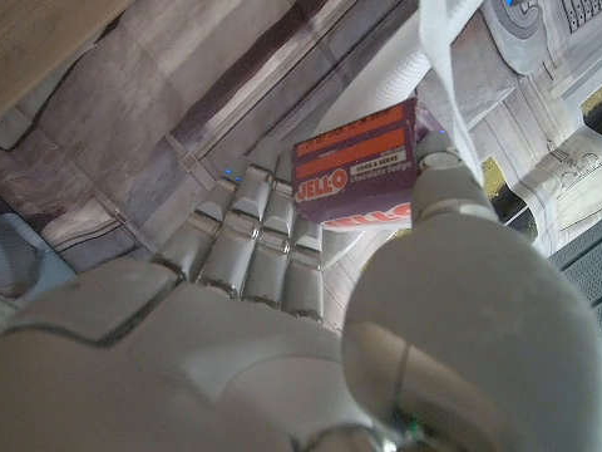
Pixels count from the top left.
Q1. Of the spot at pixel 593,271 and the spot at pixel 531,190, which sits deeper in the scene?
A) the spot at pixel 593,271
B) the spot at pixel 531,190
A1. A)

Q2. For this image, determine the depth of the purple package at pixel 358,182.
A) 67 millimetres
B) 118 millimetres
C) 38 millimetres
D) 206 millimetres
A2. B)

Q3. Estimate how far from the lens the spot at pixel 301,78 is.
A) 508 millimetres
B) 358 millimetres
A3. A)

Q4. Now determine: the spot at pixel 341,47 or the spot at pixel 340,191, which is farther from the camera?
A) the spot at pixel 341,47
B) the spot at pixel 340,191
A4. A)

